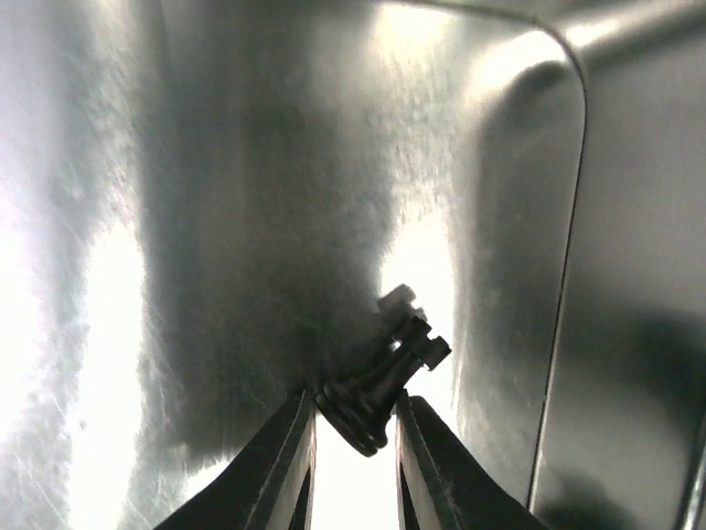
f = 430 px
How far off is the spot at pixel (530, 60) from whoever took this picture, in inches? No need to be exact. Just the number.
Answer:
4
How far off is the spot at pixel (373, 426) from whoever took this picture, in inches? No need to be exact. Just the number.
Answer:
4
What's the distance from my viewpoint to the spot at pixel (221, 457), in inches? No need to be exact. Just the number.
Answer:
4
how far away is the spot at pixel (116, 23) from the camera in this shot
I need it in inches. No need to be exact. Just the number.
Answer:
3
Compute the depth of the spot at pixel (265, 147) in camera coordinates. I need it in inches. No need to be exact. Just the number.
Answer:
3
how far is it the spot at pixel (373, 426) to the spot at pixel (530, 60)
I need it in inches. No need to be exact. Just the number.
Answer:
3
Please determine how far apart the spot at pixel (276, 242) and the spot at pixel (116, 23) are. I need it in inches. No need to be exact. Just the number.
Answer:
2
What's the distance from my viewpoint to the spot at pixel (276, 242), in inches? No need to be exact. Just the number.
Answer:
3
